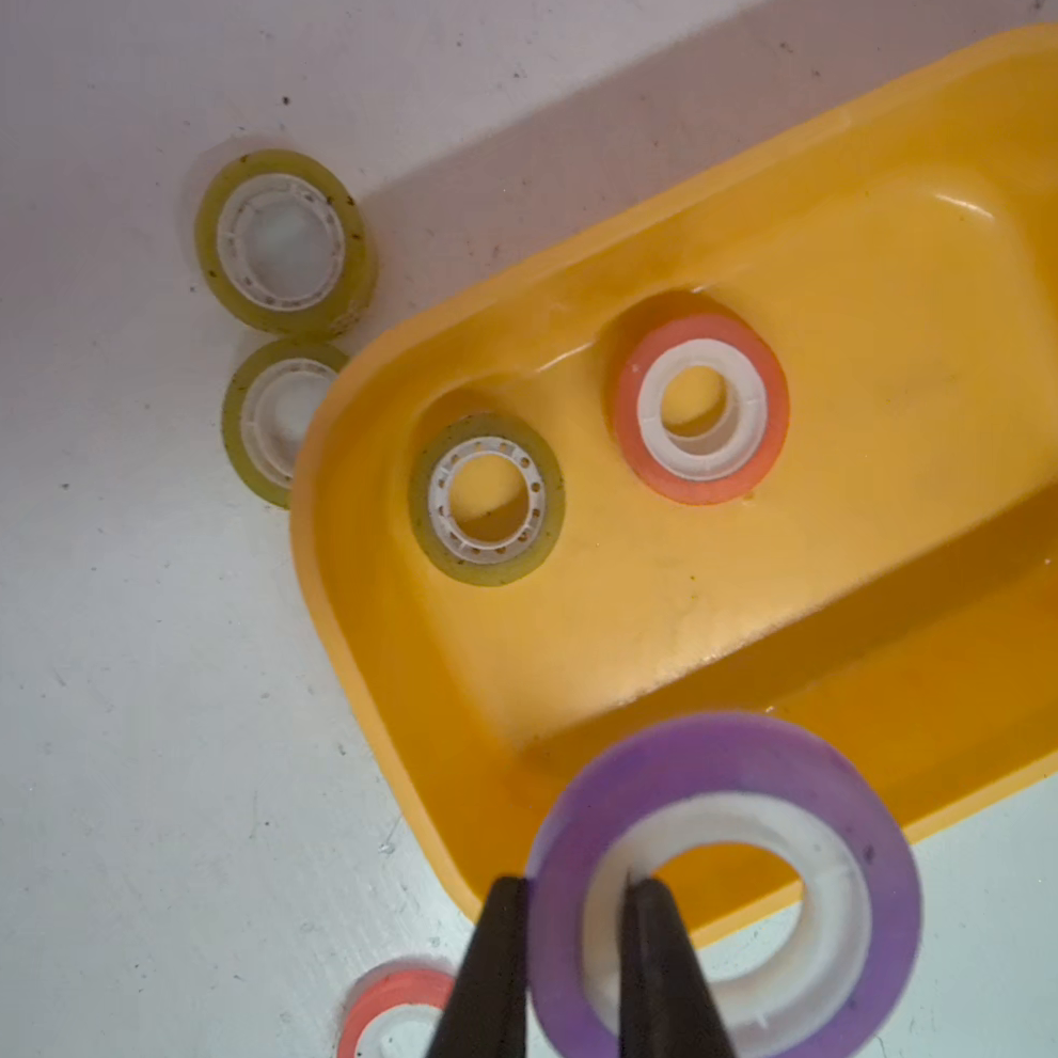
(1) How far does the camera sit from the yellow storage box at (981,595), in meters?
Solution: around 0.246 meters
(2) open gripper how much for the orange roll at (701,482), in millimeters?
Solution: around 53 millimeters
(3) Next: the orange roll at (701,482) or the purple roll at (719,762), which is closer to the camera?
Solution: the purple roll
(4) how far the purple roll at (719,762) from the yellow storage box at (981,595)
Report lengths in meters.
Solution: around 0.200 meters
